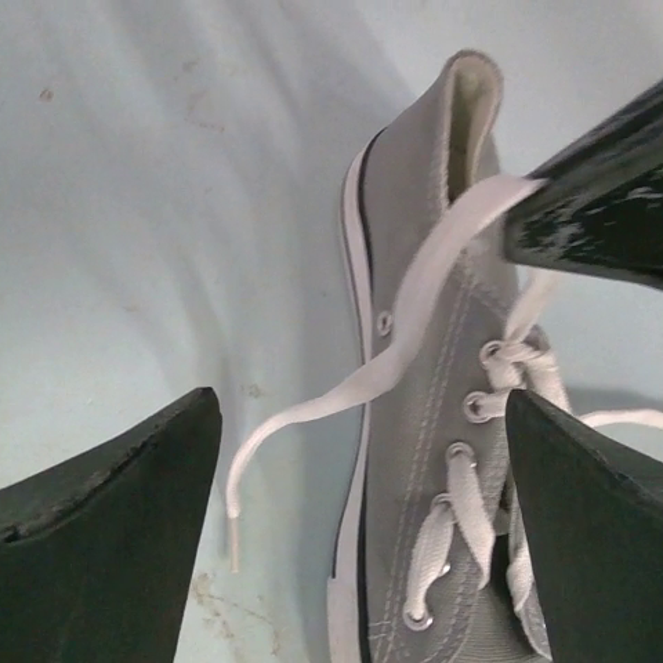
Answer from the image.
the shoe at (430, 587) offset from gripper (L/R) ... 2 centimeters right
the shoe at (430, 587) camera distance ... 17 centimeters
